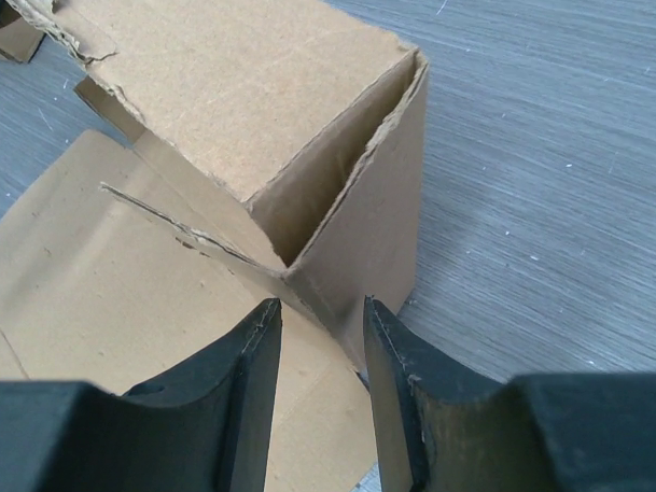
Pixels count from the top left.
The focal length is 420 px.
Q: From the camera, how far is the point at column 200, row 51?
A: 0.12 meters
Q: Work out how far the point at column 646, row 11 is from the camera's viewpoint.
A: 0.28 meters
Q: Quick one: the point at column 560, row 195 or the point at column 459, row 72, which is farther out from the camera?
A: The point at column 459, row 72
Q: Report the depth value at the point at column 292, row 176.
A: 0.10 meters
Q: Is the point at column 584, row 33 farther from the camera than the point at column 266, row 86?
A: Yes
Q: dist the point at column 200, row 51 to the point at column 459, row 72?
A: 0.23 meters
